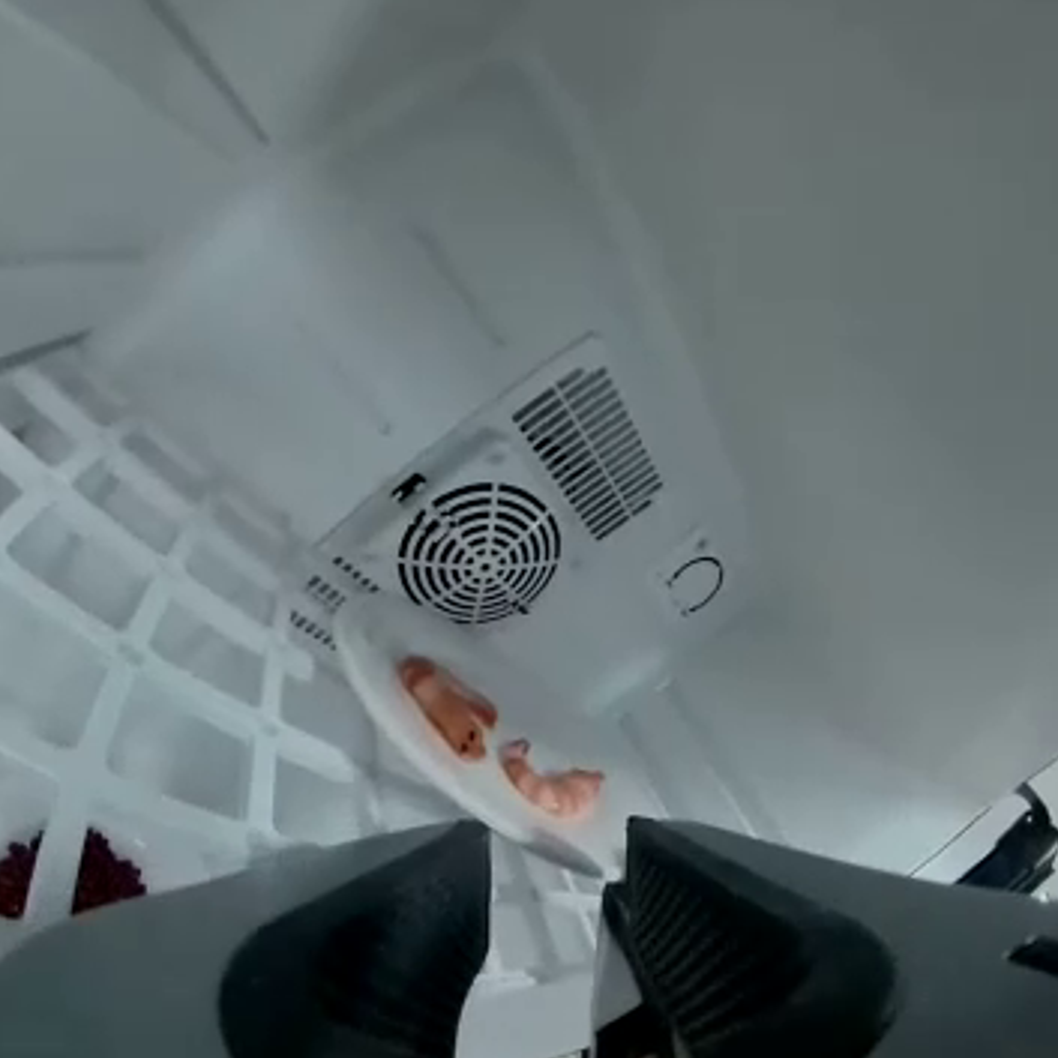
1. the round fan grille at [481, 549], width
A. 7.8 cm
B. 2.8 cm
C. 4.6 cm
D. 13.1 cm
A. 7.8 cm
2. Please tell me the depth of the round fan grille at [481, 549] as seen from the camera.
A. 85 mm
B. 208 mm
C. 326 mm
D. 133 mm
B. 208 mm
